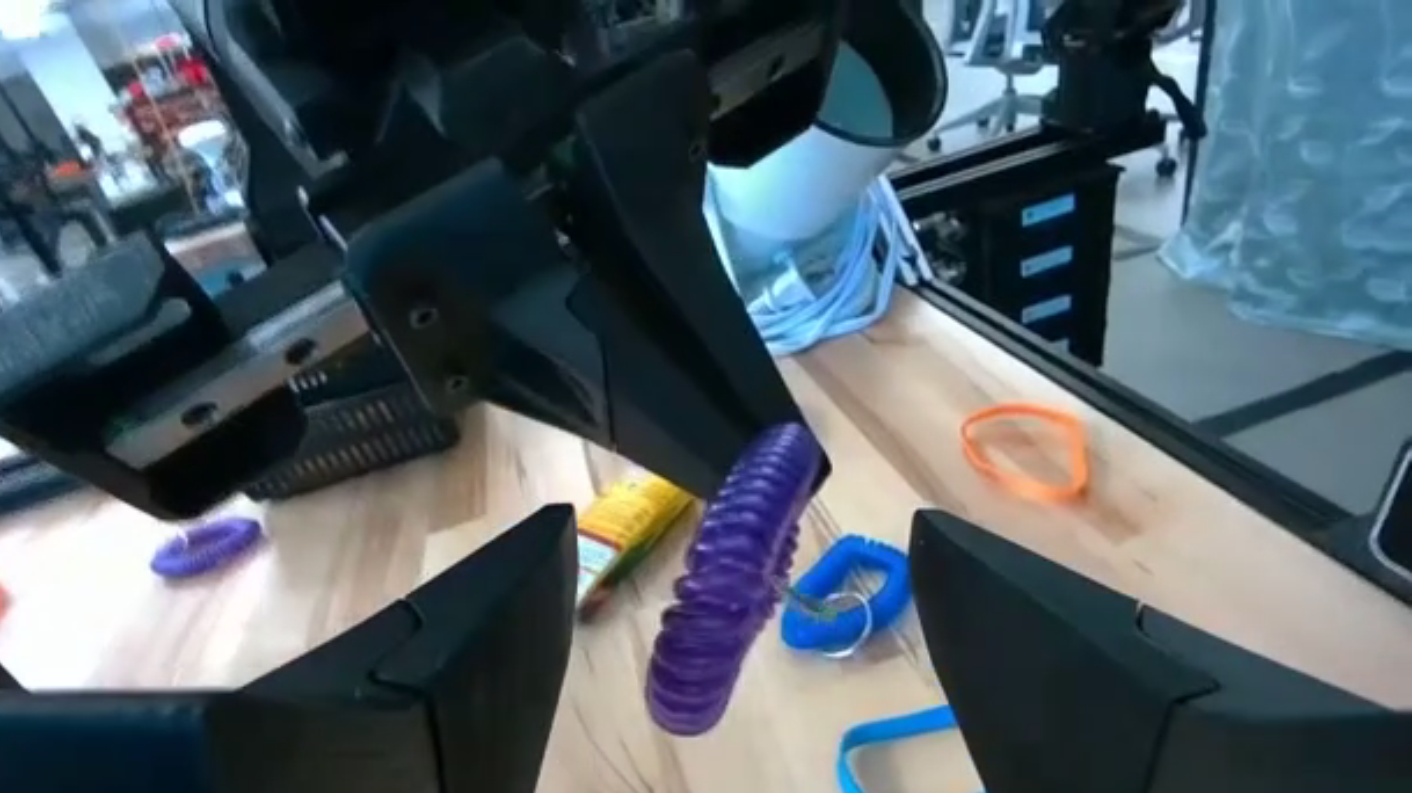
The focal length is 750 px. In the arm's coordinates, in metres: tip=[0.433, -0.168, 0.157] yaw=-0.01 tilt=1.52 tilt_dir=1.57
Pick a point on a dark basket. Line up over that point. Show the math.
Dark basket: pixel (374, 430)
Spot straight below the gripper: (744, 554)
Error right in the picture: about -0.203 m
Error up in the picture: about 0.305 m
Picture right, in the arm's axes = (cos(yaw), sin(yaw)) = (cos(-0.01), sin(-0.01)) = (1.000, -0.010)
Picture up, in the arm's axes = (-sin(yaw), cos(yaw)) = (0.010, 1.000)
Move = error right * picture right + error up * picture up = -0.203 * (1.000, -0.010) + 0.305 * (0.010, 1.000) = (-0.200, 0.307) m
Target = tip + move = (0.433, -0.168) + (-0.200, 0.307) = (0.233, 0.139) m
Length of the move = sqrt((-0.200)^2 + 0.307^2) = 0.366 m
Lined up already (within 0.02 m)? 0.366 >= 0.02, so no
